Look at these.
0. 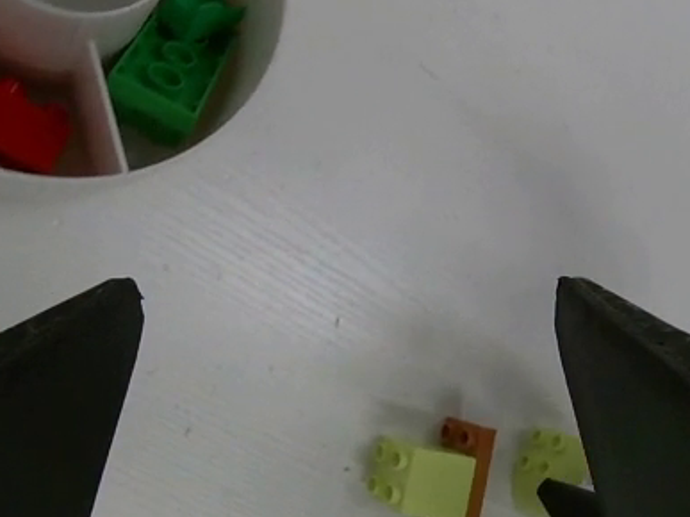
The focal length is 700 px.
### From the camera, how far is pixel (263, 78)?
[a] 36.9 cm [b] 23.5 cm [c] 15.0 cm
b

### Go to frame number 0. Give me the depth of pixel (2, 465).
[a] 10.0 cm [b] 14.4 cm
a

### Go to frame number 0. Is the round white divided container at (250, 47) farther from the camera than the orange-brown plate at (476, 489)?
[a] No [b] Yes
a

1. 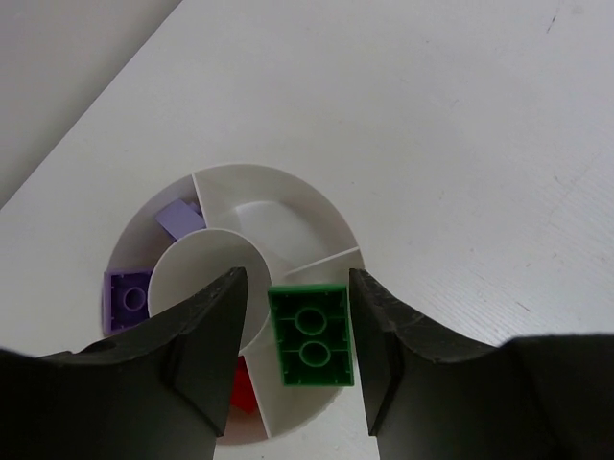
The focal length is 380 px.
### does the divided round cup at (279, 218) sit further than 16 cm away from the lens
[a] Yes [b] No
a

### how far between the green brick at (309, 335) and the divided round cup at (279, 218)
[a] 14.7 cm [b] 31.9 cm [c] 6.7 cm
a

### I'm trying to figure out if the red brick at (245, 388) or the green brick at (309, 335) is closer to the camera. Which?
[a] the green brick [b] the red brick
a

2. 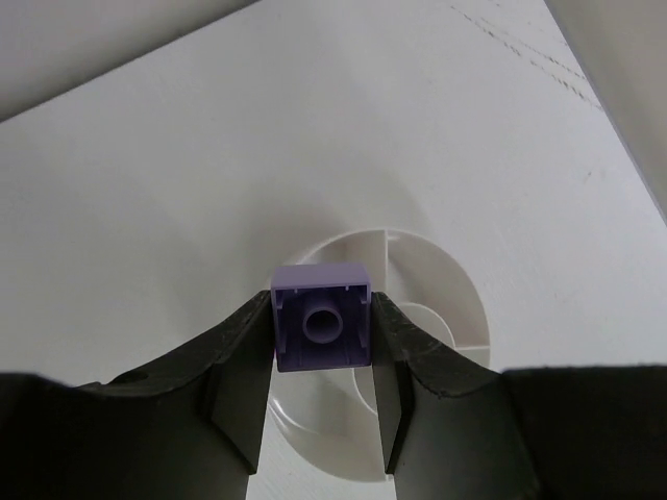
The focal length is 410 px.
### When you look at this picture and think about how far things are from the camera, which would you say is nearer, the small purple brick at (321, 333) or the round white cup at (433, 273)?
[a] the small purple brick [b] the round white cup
a

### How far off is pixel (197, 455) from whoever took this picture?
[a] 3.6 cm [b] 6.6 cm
b

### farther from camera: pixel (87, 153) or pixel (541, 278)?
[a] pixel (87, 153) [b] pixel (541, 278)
b

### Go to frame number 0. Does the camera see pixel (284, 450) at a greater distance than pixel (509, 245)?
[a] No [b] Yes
a

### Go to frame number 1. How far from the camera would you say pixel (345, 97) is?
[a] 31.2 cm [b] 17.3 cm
a

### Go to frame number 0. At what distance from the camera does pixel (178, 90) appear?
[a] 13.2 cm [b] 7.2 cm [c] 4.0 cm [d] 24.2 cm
d

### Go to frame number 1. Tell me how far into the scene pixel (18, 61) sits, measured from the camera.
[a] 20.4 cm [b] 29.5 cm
b

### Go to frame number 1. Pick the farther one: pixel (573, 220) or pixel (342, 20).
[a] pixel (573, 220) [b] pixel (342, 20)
b

